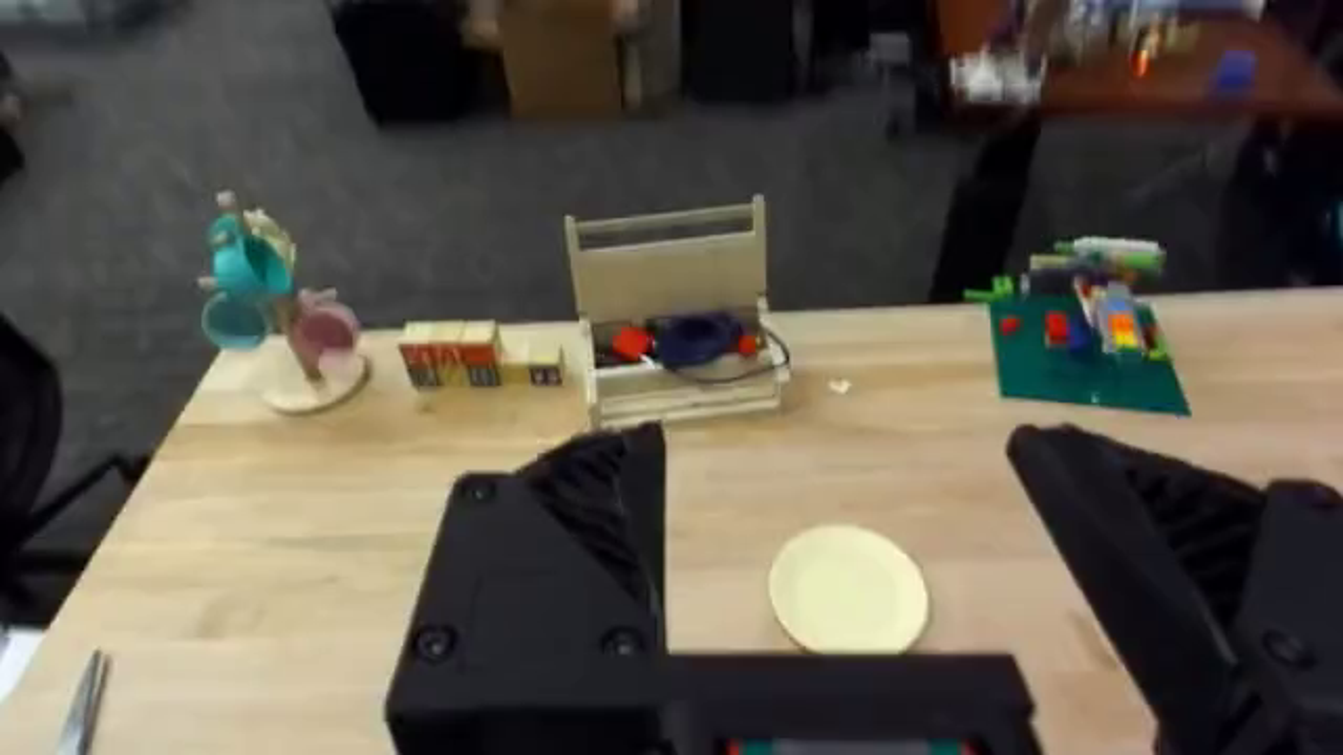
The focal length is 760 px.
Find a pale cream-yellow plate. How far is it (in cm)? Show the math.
Location: (846, 579)
Edge pixels: (769, 588), (926, 588)
Size in pixels = 926 − 769 = 157 px
Actual size ≈ 11.6 cm
Depth = focal length × actual size ÷ size in pixels = 760 × 11.6 ÷ 157 = 56.2 cm
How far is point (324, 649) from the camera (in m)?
0.57
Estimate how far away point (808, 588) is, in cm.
57.8
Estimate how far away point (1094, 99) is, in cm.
138.8
